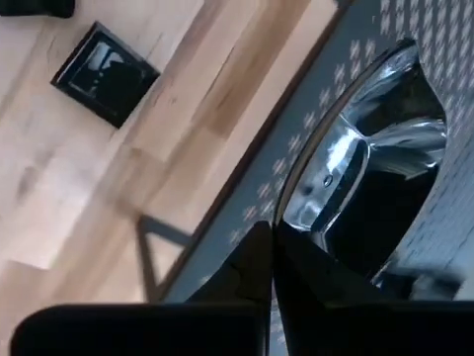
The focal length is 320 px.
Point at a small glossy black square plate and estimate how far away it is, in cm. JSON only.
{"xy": [105, 75], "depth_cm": 26.7}
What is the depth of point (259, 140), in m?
0.18
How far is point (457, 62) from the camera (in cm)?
21.4
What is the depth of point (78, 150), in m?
0.28
